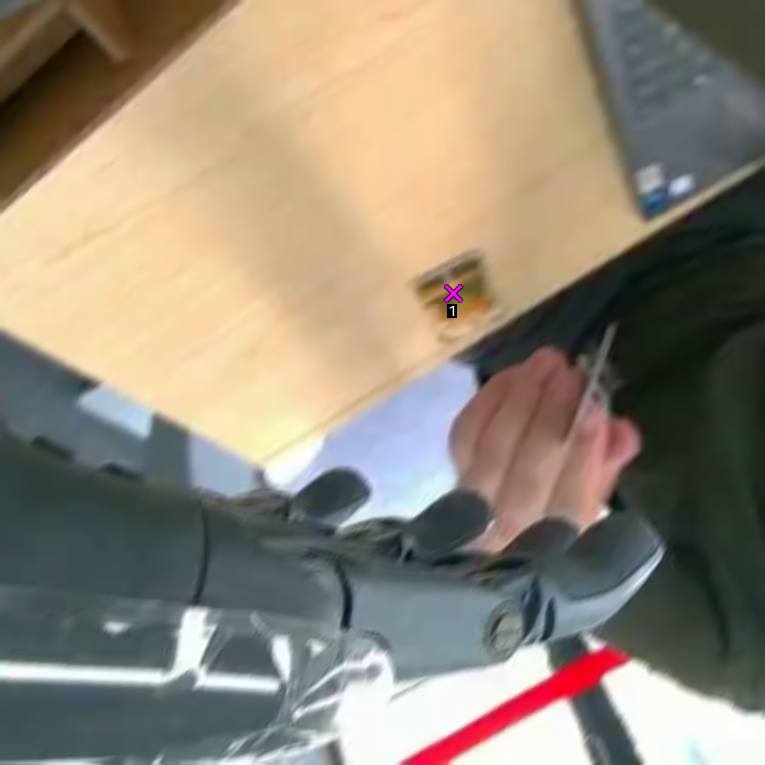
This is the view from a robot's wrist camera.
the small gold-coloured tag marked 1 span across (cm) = 5.5
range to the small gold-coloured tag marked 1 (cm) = 61.1
